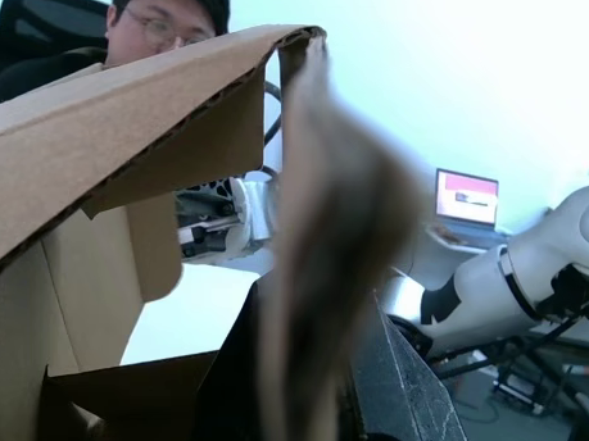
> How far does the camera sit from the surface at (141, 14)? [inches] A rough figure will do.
35
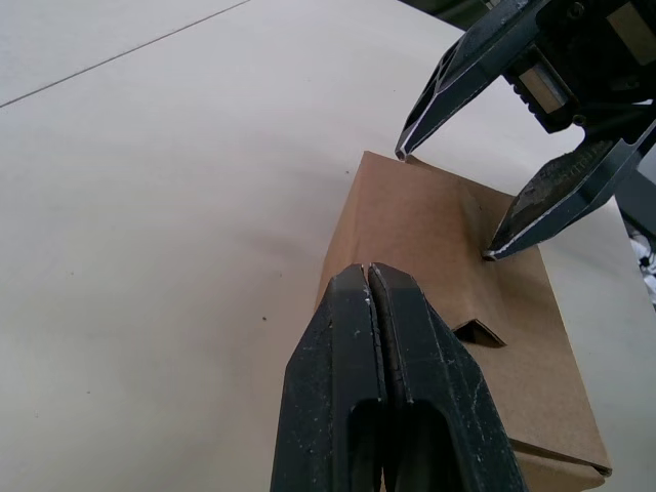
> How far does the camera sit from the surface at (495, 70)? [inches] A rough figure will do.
5
